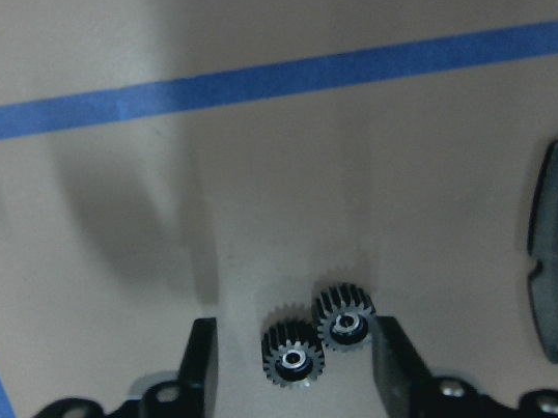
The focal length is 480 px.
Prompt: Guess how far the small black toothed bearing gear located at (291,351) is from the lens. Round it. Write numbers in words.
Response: seven inches

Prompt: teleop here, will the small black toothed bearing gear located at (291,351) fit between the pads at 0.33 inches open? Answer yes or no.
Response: no

